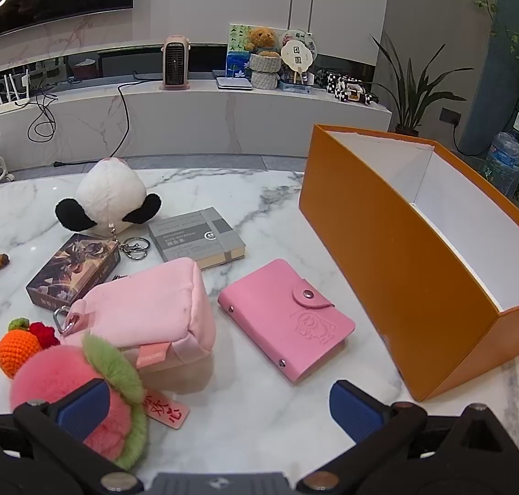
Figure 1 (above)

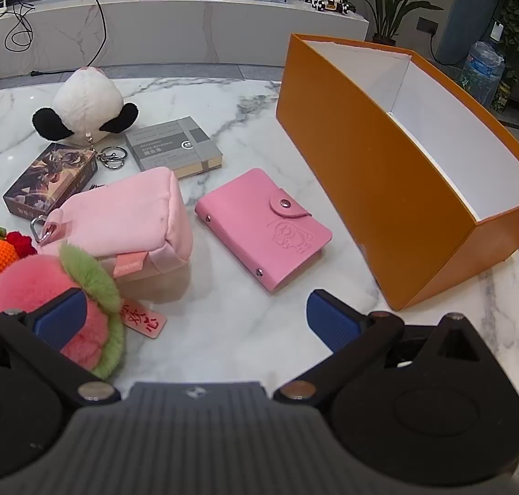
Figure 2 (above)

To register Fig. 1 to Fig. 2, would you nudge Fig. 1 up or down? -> up
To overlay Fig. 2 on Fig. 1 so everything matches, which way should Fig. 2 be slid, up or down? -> down
